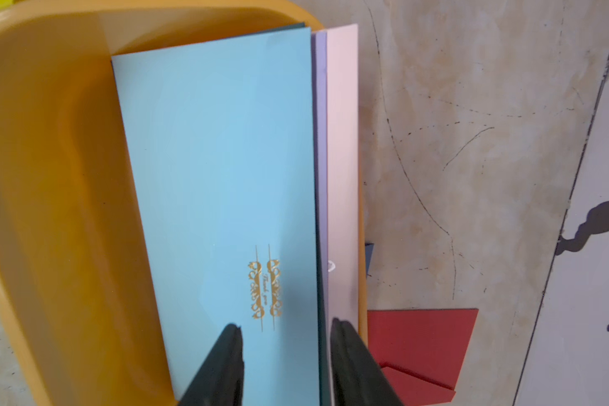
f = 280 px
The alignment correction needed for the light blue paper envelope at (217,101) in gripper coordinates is 3.4 centimetres left and 6.0 centimetres up.
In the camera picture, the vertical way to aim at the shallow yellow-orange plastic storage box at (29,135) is up.
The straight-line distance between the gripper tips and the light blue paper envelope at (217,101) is 9.8 centimetres.
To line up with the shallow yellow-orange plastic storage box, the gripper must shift left.
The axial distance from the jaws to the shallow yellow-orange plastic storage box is 6.0 centimetres.
